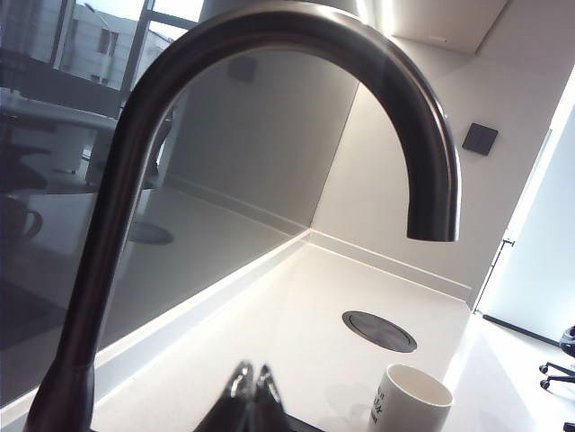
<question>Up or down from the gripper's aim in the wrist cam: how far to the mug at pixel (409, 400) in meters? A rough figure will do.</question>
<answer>down by 0.34</answer>
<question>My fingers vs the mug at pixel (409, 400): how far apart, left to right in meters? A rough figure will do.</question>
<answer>right by 0.14</answer>
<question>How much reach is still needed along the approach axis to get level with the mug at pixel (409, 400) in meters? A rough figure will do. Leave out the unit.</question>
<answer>0.25</answer>
